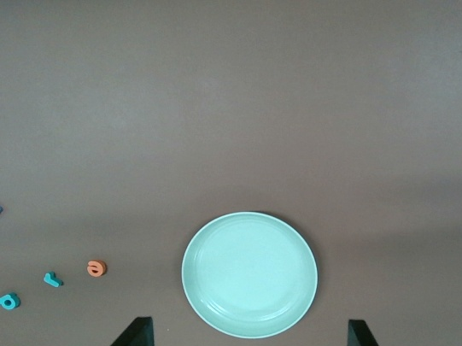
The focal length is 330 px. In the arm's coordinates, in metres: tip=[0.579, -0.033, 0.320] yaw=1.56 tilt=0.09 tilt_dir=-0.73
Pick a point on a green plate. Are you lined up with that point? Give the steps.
Green plate: pixel (250, 274)
Spot straight below the gripper: (279, 206)
Offset right in the picture: about -0.045 m
Offset up in the picture: about -0.105 m
Picture right, in the arm's axes = (cos(yaw), sin(yaw)) = (cos(1.56), sin(1.56)) = (0.011, 1.000)
Picture up, in the arm's axes = (-sin(yaw), cos(yaw)) = (-1.000, 0.011)
Move = offset right * picture right + offset up * picture up = -0.045 * (0.011, 1.000) + (-0.105) * (-1.000, 0.011) = (0.105, -0.046) m
Goal = tip + move = (0.579, -0.033) + (0.105, -0.046) = (0.684, -0.079) m
Length of the move = sqrt(0.105^2 + (-0.046)^2) = 0.115 m
Lined up (within 0.02 m)? 0.115 >= 0.02, so no
